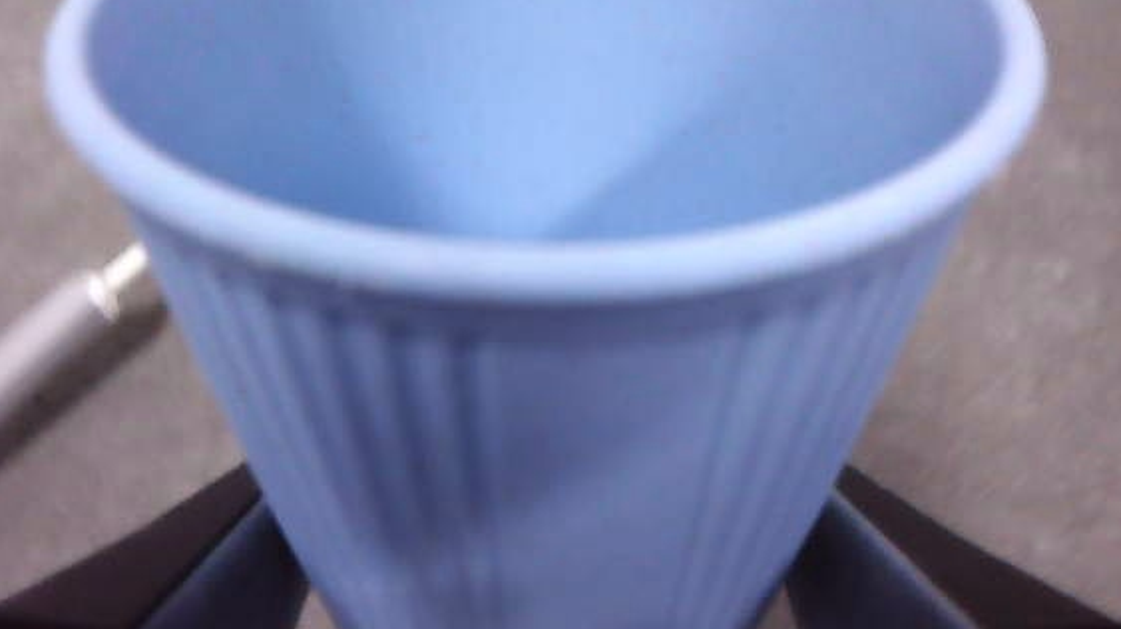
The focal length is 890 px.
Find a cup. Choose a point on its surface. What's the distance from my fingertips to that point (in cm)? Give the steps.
Where the fingertips would meet: pixel (548, 448), depth ≈ 13.4 cm
Cup: pixel (544, 178), depth ≈ 12.4 cm
Forward = object depth - fingertip depth = 12.4 - 13.4 = -1.0 cm
Right of the fingertips ≈ -0.1 cm
Down from the fingertips ≈ -3.9 cm
Total distance = sqrt(forward^2 + right^2 + down^2) = sqrt((-1.0)^2 + (-0.1)^2 + (-3.9)^2) = 4.0 cm
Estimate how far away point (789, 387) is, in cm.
6.2
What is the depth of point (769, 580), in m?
0.090
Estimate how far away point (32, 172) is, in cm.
37.5
